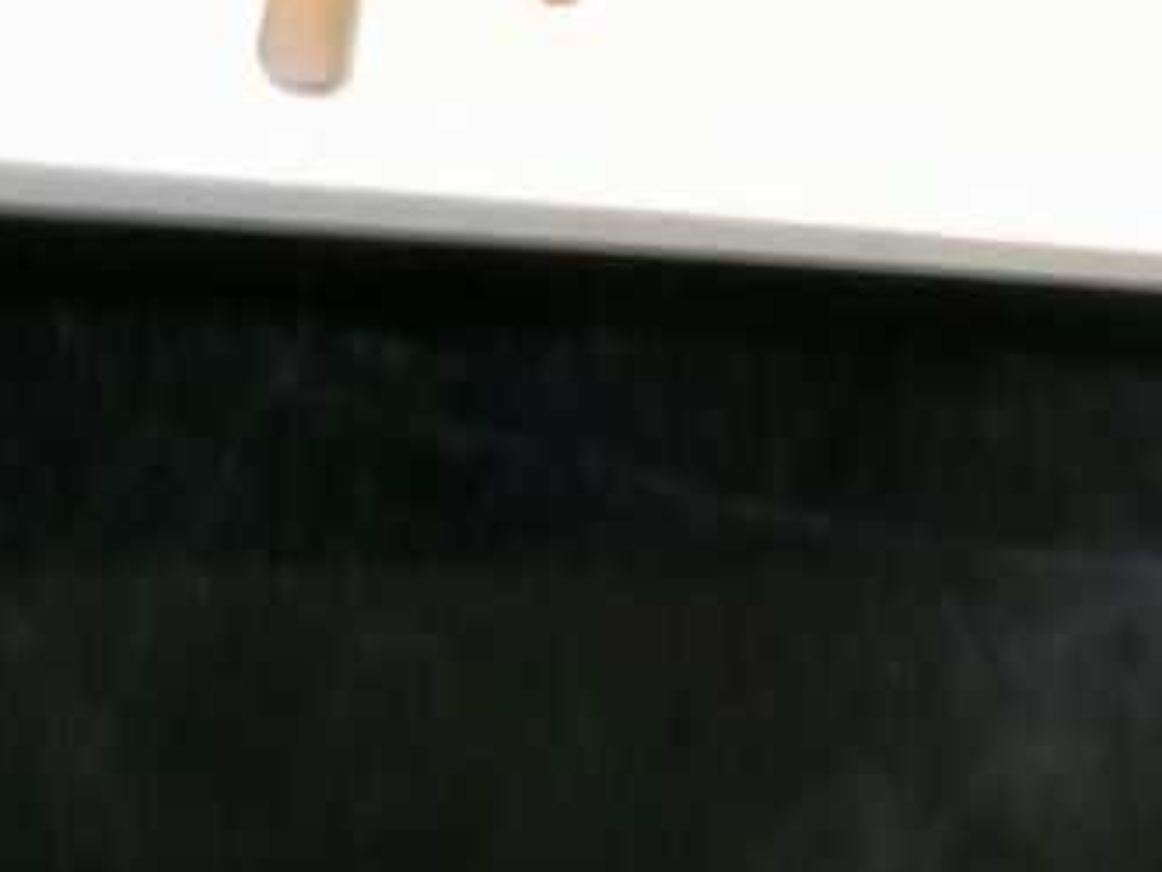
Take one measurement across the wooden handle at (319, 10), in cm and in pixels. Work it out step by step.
True size ≈ 1.7 cm
Edges: (268, 3), (355, 16)
Size in the image = √((355 − 268)² + (16 − 3)²) = 88 px
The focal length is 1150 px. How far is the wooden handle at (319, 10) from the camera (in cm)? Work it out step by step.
Distance = focal length × true size / size in the image = 1150 × 1.7 / 88 = 22.2 cm
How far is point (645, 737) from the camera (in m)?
0.280
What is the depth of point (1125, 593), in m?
0.337
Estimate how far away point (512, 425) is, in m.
0.316
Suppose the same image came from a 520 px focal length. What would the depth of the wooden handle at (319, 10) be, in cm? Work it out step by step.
Distance = focal length × true size / size in the image = 520 × 1.7 / 88 = 10.0 cm
